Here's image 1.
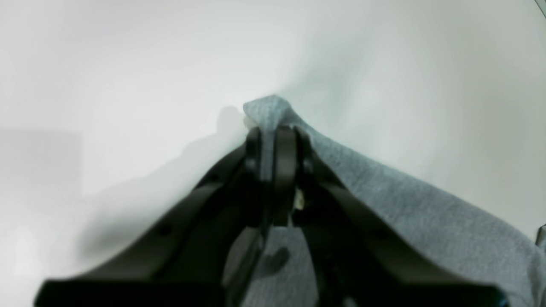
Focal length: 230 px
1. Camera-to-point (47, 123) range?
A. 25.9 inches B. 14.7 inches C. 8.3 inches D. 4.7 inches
D. 4.7 inches
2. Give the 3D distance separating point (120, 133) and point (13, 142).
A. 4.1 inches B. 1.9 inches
B. 1.9 inches
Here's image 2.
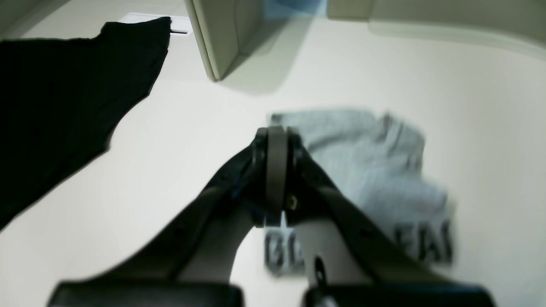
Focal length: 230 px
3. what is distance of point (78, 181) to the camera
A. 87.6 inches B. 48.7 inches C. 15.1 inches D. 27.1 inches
C. 15.1 inches
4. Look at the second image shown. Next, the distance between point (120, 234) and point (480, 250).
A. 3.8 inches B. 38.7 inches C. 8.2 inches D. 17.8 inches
D. 17.8 inches
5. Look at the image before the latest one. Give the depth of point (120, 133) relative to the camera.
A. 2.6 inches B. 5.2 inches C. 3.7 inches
B. 5.2 inches
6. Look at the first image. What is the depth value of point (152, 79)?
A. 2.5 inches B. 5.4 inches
B. 5.4 inches
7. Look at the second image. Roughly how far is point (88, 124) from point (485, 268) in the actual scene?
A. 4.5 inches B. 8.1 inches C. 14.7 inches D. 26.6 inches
D. 26.6 inches
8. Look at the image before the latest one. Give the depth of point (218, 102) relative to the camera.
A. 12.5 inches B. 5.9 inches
B. 5.9 inches
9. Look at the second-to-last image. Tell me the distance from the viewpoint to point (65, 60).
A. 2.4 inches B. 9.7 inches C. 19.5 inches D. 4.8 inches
D. 4.8 inches
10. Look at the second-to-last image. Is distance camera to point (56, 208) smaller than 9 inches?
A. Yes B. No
A. Yes
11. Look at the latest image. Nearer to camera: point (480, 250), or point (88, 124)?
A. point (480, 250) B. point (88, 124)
A. point (480, 250)
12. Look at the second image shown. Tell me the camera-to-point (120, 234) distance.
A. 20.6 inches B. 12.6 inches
B. 12.6 inches
